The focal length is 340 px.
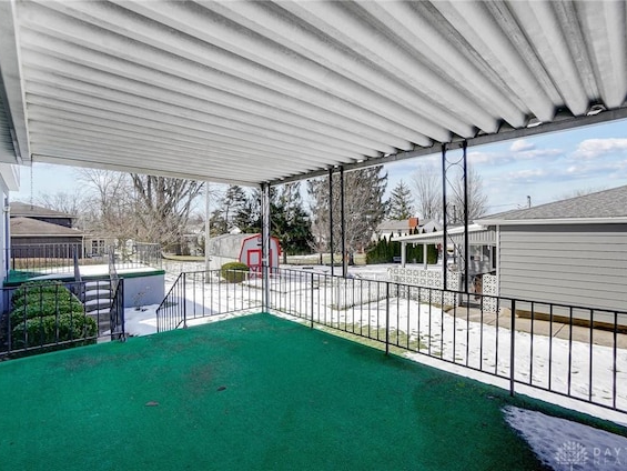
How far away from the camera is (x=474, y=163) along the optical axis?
84.0 ft

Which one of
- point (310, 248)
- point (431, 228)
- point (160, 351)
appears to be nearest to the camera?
point (160, 351)

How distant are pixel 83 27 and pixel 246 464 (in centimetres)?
290

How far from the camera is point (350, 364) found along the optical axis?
3.64 meters

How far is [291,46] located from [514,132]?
3.19m

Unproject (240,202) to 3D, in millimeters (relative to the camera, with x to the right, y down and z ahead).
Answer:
(-5398, -2431, 25523)

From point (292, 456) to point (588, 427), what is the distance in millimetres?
2199

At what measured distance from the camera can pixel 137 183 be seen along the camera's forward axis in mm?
19650

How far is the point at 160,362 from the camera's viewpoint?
3705 millimetres

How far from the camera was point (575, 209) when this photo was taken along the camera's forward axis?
26.9 ft

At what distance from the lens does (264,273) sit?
19.9 ft

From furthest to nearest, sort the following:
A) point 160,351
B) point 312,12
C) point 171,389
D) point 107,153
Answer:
1. point 107,153
2. point 160,351
3. point 171,389
4. point 312,12

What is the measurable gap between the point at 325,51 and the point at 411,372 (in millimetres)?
3018

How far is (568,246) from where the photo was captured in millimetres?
7902

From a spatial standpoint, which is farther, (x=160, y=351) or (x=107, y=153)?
(x=107, y=153)

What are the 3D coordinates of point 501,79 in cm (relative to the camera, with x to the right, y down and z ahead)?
(166, -138, 299)

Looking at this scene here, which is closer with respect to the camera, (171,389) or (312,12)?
(312,12)

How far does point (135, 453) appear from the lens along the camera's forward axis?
218 cm

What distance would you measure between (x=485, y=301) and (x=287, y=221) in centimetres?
1570

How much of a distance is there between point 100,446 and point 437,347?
5120 millimetres

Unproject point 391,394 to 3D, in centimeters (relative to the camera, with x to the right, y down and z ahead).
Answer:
(68, 139, 297)

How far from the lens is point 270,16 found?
7.04 ft

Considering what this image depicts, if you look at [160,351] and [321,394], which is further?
[160,351]
